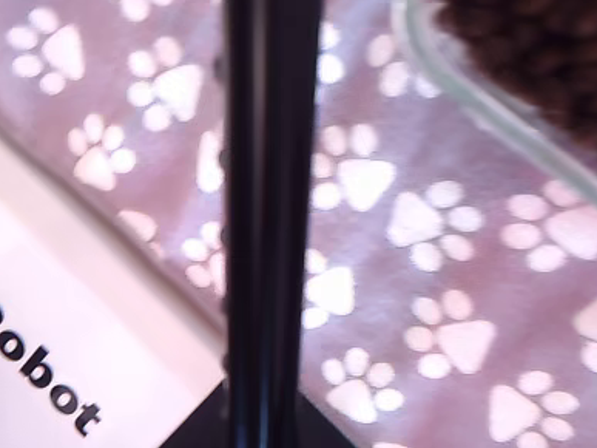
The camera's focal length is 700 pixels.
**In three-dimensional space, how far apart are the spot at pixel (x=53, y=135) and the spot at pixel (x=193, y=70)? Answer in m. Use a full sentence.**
The distance separating the spot at pixel (x=53, y=135) and the spot at pixel (x=193, y=70) is roughly 0.072 metres.

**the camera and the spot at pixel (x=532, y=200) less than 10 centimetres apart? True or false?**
False.

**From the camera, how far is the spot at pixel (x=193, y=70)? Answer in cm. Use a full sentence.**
Relative to the camera, the spot at pixel (x=193, y=70) sits at a depth of 26.1 centimetres.

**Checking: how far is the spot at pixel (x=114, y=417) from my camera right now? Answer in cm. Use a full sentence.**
The distance from the camera to the spot at pixel (x=114, y=417) is 30.5 centimetres.

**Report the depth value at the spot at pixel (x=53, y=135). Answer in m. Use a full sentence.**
The spot at pixel (x=53, y=135) is at a depth of 0.289 metres.

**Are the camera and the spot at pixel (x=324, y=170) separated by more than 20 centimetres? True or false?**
True.

